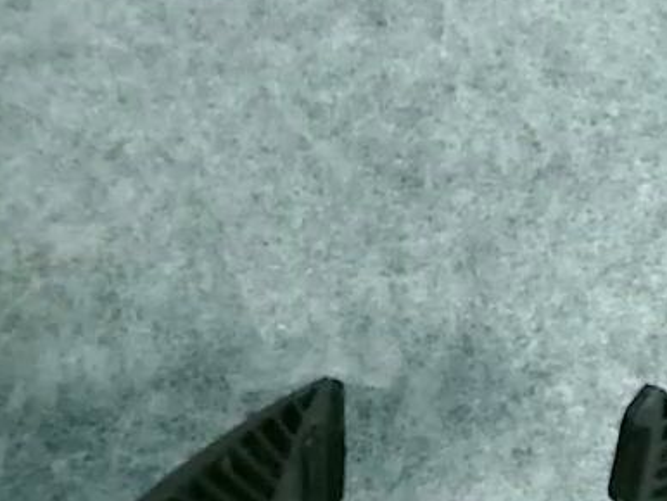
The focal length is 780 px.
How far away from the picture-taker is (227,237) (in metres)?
0.143

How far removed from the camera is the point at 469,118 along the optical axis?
15.4 centimetres

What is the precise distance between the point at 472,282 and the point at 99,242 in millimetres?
68

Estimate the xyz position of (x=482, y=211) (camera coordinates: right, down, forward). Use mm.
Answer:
(29, -8, 150)

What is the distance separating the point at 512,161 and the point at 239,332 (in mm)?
63

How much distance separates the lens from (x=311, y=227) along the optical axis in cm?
14.5

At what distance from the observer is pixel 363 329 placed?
14.2 centimetres

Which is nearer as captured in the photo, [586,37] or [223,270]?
[223,270]

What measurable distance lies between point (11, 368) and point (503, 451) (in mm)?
86

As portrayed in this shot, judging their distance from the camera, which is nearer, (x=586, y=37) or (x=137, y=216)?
(x=137, y=216)

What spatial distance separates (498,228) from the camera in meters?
0.149

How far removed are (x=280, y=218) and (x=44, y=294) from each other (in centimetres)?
4.2

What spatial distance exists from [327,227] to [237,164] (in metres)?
0.020

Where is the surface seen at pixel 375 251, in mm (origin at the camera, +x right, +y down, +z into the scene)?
(8, 0, 146)

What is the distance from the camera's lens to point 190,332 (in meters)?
0.138

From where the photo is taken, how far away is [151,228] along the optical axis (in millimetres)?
142

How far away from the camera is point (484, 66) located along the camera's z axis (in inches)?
6.22

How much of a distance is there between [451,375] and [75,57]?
91mm

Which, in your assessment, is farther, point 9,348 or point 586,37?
point 586,37

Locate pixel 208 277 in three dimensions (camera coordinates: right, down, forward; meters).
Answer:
(-0.022, 0.005, 0.141)

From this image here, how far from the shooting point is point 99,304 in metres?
0.137
